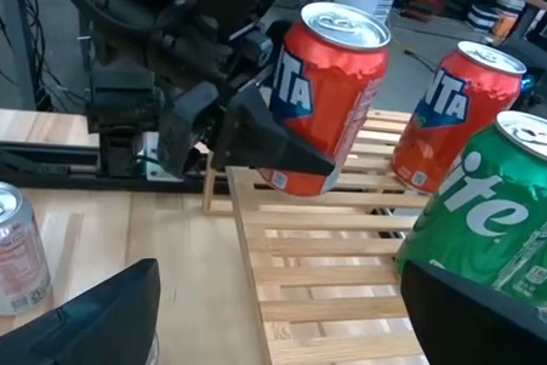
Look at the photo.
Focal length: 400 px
Q: Quick one: lateral offset from the jaws to the green can near (514, 189)?
A: Right by 11.8 centimetres.
Q: Exercise: find the lateral displacement from the fingertips to the red can near (331, 66).
A: Right by 3.2 centimetres.
Q: How far is the red can near (331, 66) beyond where the jaws currently end, along the gripper axis?
A: 13.7 centimetres.
